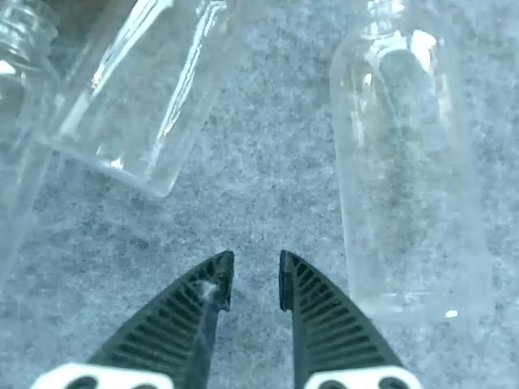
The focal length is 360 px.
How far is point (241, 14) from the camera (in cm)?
14.4
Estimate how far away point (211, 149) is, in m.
0.14
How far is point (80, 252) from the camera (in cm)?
12.9
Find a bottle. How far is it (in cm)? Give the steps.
Location: (418, 265)
Edges: (337, 167), (470, 154)
Span in the image = sqrt((470 - 337)^2 + (167 - 154)^2) = 134 px
True span: about 5.3 cm
Distance from the camera = focal length * true span / span in the image = 360 * 5.3 / 134 = 14.2 cm
